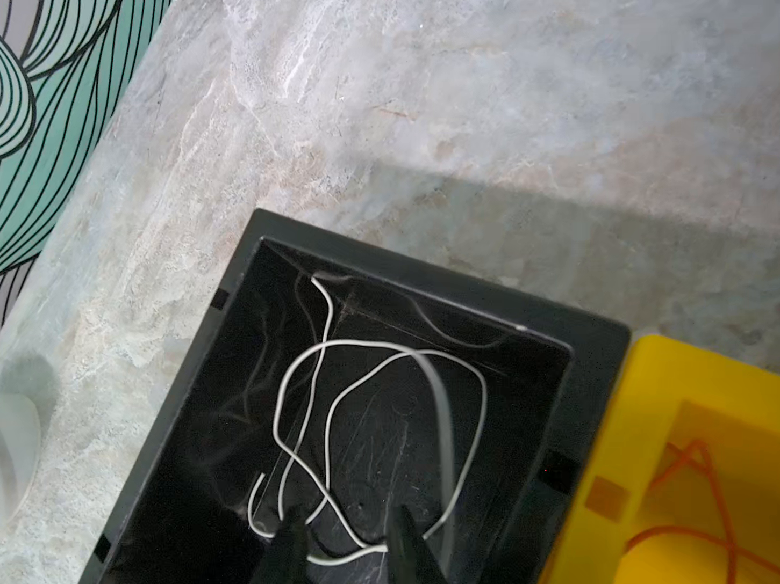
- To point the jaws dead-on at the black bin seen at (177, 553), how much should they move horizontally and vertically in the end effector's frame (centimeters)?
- Left 6.6 cm, then down 5.7 cm
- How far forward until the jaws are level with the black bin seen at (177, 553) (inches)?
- ~1.1 in
